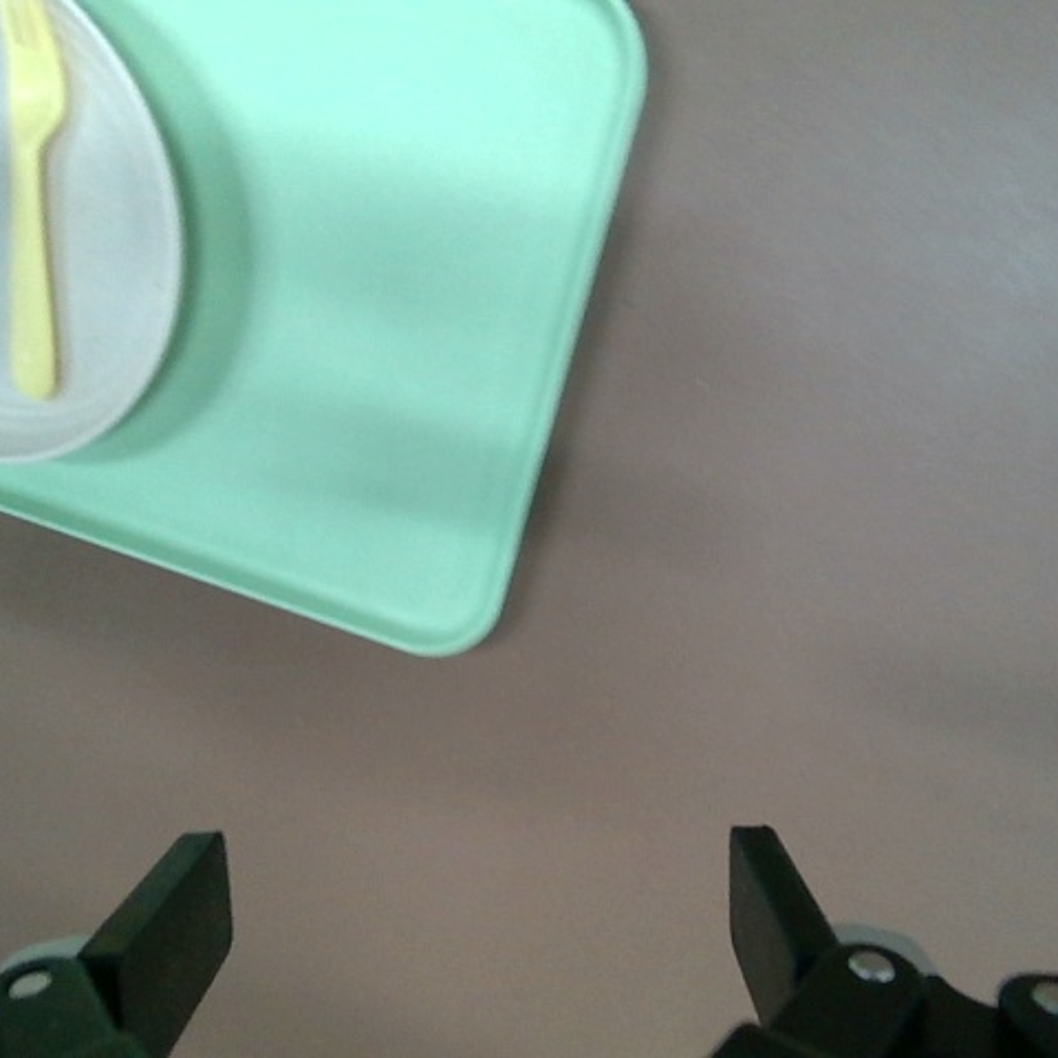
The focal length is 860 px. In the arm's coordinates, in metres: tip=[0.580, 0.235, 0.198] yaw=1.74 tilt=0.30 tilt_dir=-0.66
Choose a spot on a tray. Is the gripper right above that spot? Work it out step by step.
Tray: pixel (395, 166)
Spot straight below the gripper: (612, 532)
Error right in the image ≈ -0.083 m
Error up in the image ≈ 0.139 m
Image right, in the arm's axes = (cos(yaw), sin(yaw)) = (cos(1.74), sin(1.74)) = (-0.168, 0.986)
Image up, in the arm's axes = (-sin(yaw), cos(yaw)) = (-0.986, -0.168)
Move = error right * image right + error up * image up = -0.083 * (-0.168, 0.986) + 0.139 * (-0.986, -0.168) = (-0.123, -0.105) m
Goal = tip + move = (0.580, 0.235) + (-0.123, -0.105) = (0.457, 0.130) m
Length of the move = sqrt((-0.123)^2 + (-0.105)^2) = 0.162 m
Lined up (within 0.02 m)? 0.162 >= 0.02, so no
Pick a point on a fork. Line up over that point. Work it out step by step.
Fork: pixel (38, 104)
Spot straight below the gripper: (612, 532)
Error right in the image ≈ -0.222 m
Error up in the image ≈ 0.164 m
Image right, in the arm's axes = (cos(yaw), sin(yaw)) = (cos(1.74), sin(1.74)) = (-0.168, 0.986)
Image up, in the arm's axes = (-sin(yaw), cos(yaw)) = (-0.986, -0.168)
Move = error right * image right + error up * image up = -0.222 * (-0.168, 0.986) + 0.164 * (-0.986, -0.168) = (-0.124, -0.246) m
Goal = tip + move = (0.580, 0.235) + (-0.124, -0.246) = (0.456, -0.011) m
Length of the move = sqrt((-0.124)^2 + (-0.246)^2) = 0.275 m
Lined up before the move (within 0.02 m)? 0.275 >= 0.02, so no
